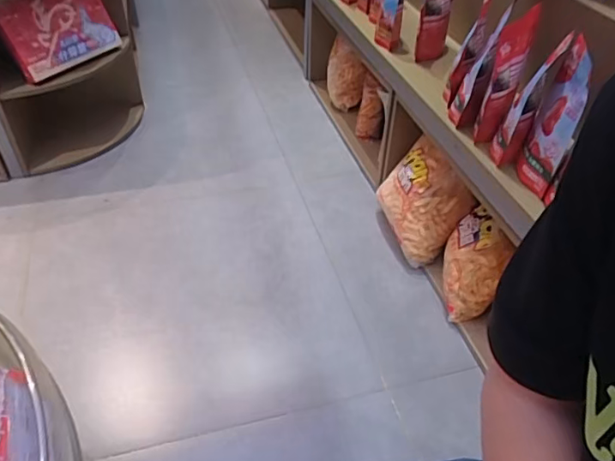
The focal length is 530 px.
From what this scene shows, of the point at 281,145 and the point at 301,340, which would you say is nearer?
the point at 301,340

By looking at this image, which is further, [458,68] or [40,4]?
[40,4]

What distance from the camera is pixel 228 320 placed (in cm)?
132.0

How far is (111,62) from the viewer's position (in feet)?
5.117

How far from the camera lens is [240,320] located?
132.0cm

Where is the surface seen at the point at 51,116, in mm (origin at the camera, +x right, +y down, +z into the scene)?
(-789, -351, 1635)

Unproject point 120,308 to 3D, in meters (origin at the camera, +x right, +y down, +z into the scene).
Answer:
(-0.470, 0.197, 1.332)

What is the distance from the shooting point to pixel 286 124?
6.074ft

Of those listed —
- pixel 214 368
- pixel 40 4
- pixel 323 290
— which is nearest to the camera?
pixel 214 368

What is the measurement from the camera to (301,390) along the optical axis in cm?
118.7

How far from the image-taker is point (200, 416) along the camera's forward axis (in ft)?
3.752

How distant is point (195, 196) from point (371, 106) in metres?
0.628

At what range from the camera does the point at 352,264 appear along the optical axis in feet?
4.749

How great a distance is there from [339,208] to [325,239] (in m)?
0.121

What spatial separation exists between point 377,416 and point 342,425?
79 mm

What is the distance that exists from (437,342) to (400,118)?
62.9 cm

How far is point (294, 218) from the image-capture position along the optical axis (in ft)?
5.166

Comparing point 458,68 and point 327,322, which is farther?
point 327,322

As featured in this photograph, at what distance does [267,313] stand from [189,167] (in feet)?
2.132

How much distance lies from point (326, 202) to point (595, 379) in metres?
1.318

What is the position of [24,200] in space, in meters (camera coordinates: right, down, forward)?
(-0.919, -0.099, 1.718)

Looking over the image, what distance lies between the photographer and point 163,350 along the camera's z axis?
125.7 centimetres

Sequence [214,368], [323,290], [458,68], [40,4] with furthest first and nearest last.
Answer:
[40,4] → [323,290] → [214,368] → [458,68]
